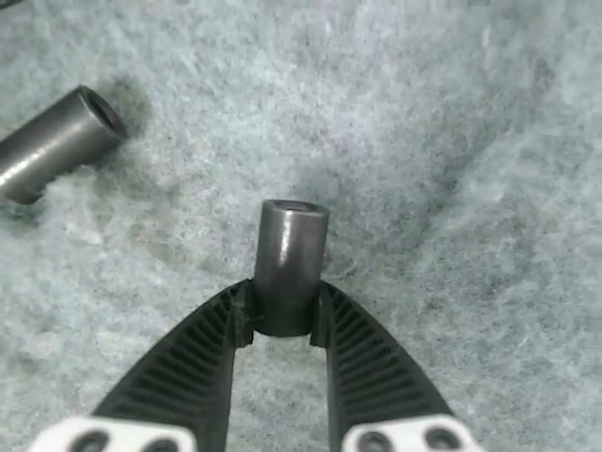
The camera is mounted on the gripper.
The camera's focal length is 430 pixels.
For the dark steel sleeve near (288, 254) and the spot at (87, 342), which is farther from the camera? spot at (87, 342)
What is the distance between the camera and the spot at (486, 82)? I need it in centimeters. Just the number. 12.8
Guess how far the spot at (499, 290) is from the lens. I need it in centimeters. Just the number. 13.7
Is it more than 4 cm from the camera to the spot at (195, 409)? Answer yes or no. yes
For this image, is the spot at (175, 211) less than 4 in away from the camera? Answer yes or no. no
